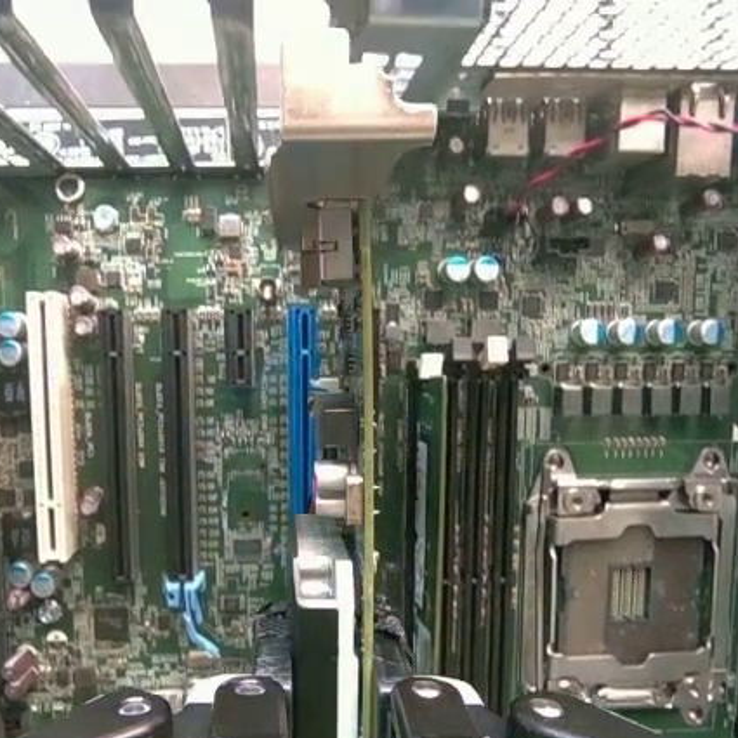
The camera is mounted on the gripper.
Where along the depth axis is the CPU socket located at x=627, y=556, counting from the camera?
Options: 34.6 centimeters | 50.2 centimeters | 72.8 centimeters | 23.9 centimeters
23.9 centimeters
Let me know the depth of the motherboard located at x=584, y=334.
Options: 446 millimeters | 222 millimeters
222 millimeters
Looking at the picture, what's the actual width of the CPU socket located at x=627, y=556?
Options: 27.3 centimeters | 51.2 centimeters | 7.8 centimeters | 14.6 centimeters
7.8 centimeters
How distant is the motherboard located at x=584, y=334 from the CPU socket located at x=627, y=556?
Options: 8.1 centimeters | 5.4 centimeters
8.1 centimeters
